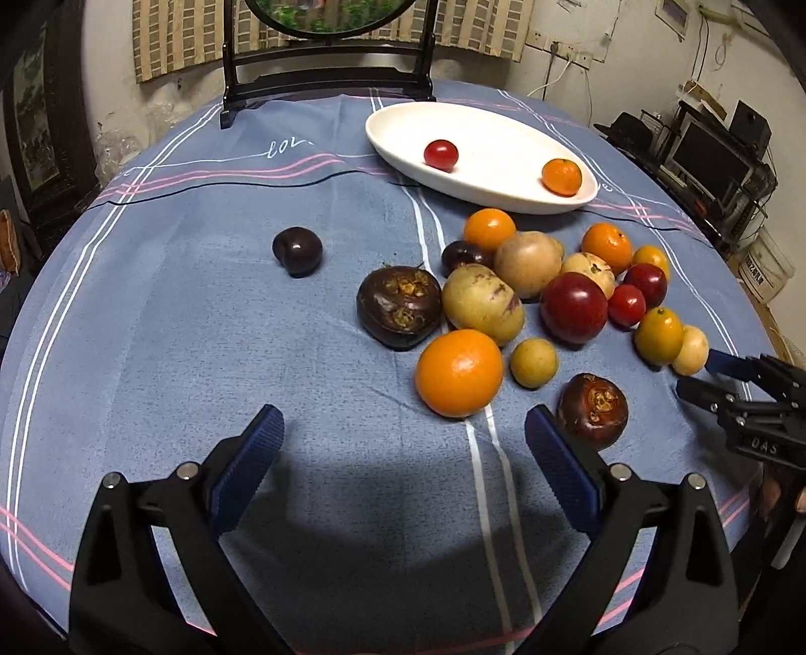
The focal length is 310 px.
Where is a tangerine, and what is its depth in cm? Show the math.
Pixel: (460, 369)
Endpoints: (423, 401), (495, 344)
Span in the image = √((495 − 423)² + (401 − 344)²) = 92 px
Physical span ≈ 3.8 cm
Distance = focal length × physical span ÷ span in the image = 310 × 3.8 ÷ 92 = 12.8 cm
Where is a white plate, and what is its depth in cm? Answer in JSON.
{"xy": [502, 153], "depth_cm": 32.0}
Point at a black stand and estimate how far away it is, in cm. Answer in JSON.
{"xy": [415, 82], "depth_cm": 43.6}
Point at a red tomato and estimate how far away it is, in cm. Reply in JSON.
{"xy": [625, 306], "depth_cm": 17.0}
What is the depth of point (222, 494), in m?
0.060
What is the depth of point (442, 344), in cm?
12.4
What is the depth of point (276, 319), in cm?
15.8
